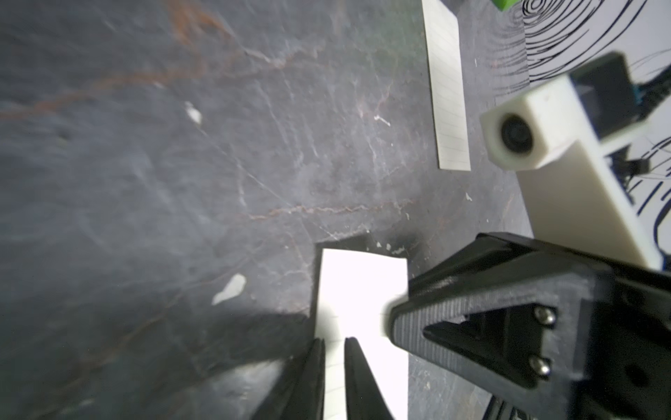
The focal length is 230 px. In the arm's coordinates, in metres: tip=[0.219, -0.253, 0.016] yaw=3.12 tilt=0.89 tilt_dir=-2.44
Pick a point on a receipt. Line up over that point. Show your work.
Receipt: pixel (359, 291)
Going straight down, the gripper lands at: (319, 338)
Gap right in the picture ≈ 0.019 m
Gap up in the picture ≈ 0.016 m
Picture right, in the arm's axes = (cos(yaw), sin(yaw)) = (cos(3.12), sin(3.12)) = (-1.000, 0.022)
Picture up, in the arm's axes = (-sin(yaw), cos(yaw)) = (-0.022, -1.000)
Move = gap right × picture right + gap up × picture up = 0.019 × (-1.000, 0.022) + 0.016 × (-0.022, -1.000) = (-0.019, -0.016) m
New position = tip + move = (0.219, -0.253) + (-0.019, -0.016) = (0.200, -0.269) m
Distance to move = √((-0.019)² + (-0.016)²) = 0.025 m
Already lined up (within 0.02 m)? 0.025 ≥ 0.02, so no
